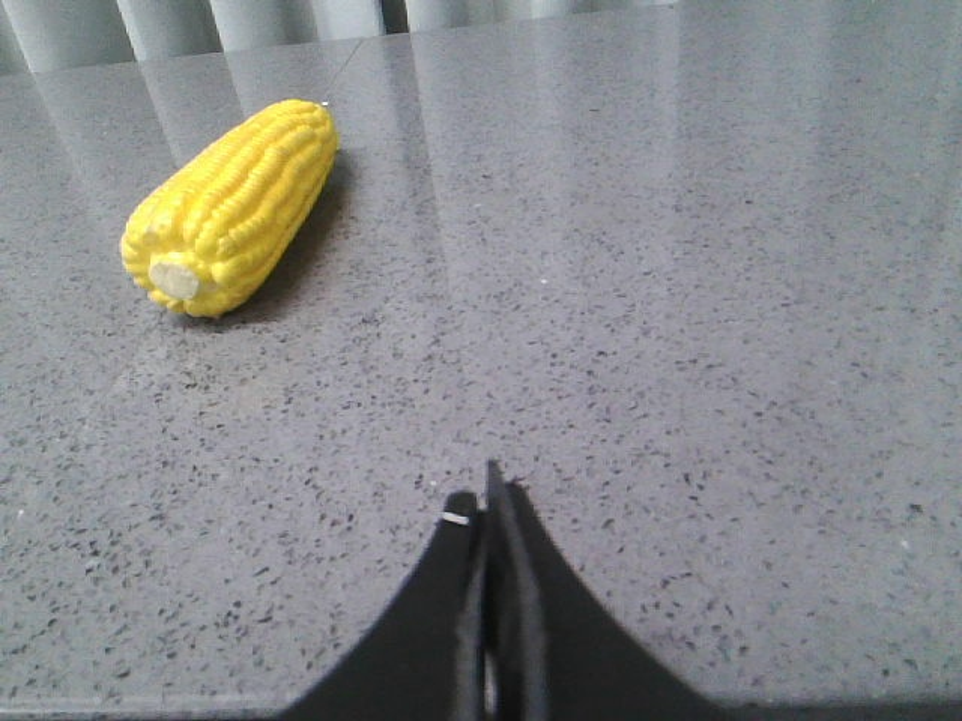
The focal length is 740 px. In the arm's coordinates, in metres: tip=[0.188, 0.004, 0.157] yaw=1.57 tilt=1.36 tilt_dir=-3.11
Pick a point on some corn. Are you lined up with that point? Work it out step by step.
Corn: at (205, 239)
Spot straight below the gripper: (530, 719)
Offset right in the picture ≈ -0.099 m
Offset up in the picture ≈ 0.155 m
Picture right, in the arm's axes = (cos(yaw), sin(yaw)) = (cos(1.57), sin(1.57)) = (0.001, 1.000)
Picture up, in the arm's axes = (-sin(yaw), cos(yaw)) = (-1.000, 0.001)
Move = offset right × picture right + offset up × picture up = -0.099 × (0.001, 1.000) + 0.155 × (-1.000, 0.001) = (-0.155, -0.099) m
Goal = tip + move = (0.188, 0.004) + (-0.155, -0.099) = (0.033, -0.095) m
Distance to move = √((-0.155)² + (-0.099)²) = 0.184 m
Lined up (within 0.02 m)? 0.184 ≥ 0.02, so no
